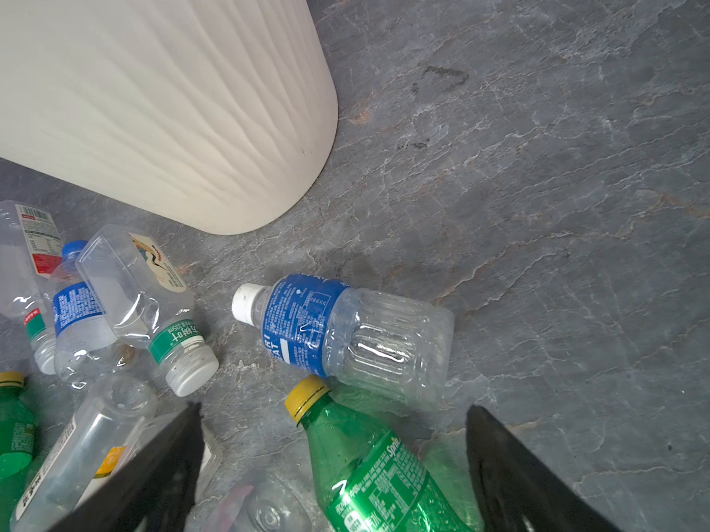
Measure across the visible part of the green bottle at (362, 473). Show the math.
True span ~ 6.0 cm
Opposite edges: (319, 505), (402, 444)
Span in pixels = sqrt((402 - 319)**2 + (505 - 444)**2) = 103 px
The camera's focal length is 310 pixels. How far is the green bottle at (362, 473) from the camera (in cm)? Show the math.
Distance from the camera = focal length * true span / span in pixels = 310 * 6.0 / 103 = 18.1 cm
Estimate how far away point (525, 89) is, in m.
0.253
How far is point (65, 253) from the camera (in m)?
0.338
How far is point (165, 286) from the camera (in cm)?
27.8
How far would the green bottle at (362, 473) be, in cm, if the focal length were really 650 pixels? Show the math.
Distance from the camera = focal length * true span / span in pixels = 650 * 6.0 / 103 = 37.9 cm
